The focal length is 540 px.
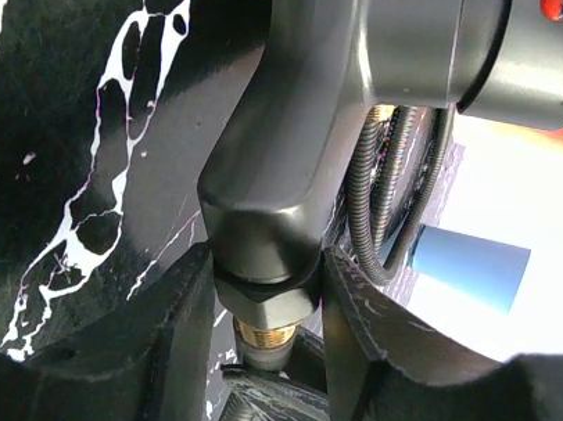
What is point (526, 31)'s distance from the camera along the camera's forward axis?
140 millimetres

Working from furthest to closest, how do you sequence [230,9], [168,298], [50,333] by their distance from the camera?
[230,9]
[50,333]
[168,298]

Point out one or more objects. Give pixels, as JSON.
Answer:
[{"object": "brass thread", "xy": [268, 333]}]

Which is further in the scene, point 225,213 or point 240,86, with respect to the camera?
point 240,86

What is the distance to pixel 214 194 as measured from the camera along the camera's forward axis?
12.0cm

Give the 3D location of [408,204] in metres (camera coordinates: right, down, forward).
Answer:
(0.129, -0.007, 0.553)

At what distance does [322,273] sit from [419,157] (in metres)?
0.430

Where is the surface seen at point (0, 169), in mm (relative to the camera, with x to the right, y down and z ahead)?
(-60, -9, 113)

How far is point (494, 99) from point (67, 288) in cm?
12.8

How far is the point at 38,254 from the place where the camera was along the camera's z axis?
13.1 cm

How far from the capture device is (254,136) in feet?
0.411

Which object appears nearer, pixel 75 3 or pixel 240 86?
pixel 75 3

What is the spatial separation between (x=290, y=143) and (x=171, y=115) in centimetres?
5.1

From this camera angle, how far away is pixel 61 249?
13.7cm

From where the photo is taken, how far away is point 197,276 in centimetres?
11.6

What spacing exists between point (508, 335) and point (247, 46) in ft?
2.509

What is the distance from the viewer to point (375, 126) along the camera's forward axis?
0.330 meters

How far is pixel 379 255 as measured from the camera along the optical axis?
0.493 metres
